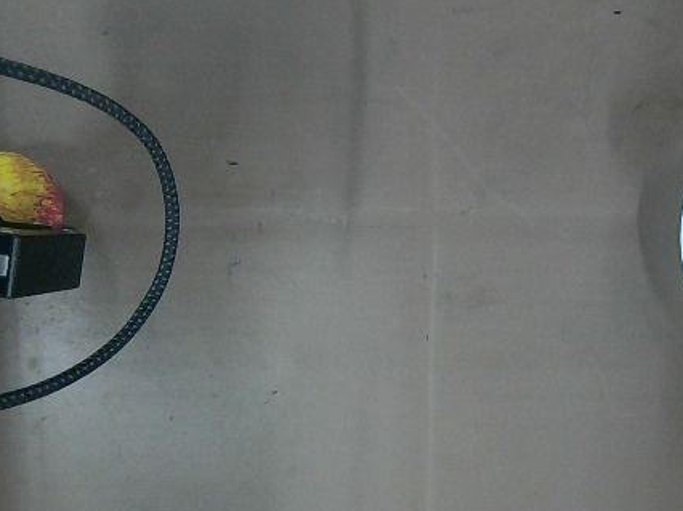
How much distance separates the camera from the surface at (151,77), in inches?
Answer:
17 in.
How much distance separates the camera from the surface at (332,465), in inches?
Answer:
18 in.
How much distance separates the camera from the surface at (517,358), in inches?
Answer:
17 in.
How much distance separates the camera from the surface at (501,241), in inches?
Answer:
17 in.
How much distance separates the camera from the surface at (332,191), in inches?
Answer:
17 in.
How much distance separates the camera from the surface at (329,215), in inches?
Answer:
17 in.
